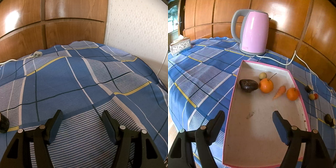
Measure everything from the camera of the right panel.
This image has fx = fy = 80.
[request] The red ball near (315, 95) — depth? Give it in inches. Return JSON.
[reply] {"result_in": 10.1}
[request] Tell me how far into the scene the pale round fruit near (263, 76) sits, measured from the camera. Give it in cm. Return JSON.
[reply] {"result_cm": 24.9}
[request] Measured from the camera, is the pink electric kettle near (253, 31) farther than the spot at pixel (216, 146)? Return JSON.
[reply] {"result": true}
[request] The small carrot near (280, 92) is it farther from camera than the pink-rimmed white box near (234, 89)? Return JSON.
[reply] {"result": true}
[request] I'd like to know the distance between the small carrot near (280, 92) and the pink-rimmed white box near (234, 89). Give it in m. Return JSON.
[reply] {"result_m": 0.128}
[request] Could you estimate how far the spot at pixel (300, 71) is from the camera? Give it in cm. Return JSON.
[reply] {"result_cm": 39.8}
